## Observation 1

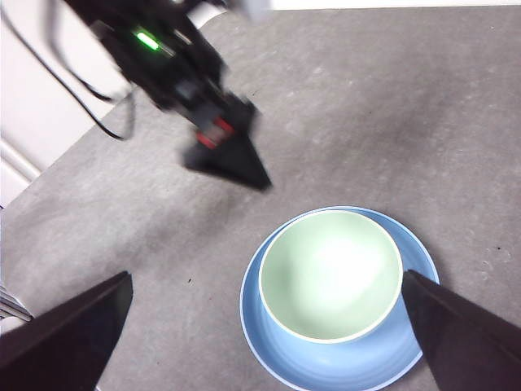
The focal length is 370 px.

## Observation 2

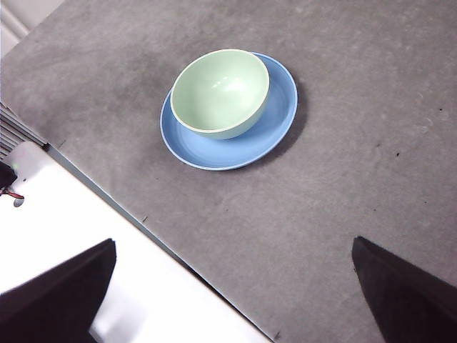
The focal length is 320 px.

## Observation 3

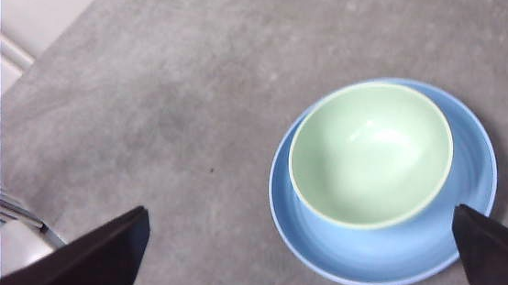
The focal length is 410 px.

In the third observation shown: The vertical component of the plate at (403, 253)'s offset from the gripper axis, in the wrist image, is 154 mm down.
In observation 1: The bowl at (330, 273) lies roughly 290 mm from the fingertips.
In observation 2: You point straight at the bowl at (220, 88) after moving 21 mm to the left and 12 mm up.
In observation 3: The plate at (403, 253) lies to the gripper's right.
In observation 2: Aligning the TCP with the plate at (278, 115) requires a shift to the right.
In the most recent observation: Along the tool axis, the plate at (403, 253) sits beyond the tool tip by 174 mm.
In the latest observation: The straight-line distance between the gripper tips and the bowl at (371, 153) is 284 mm.
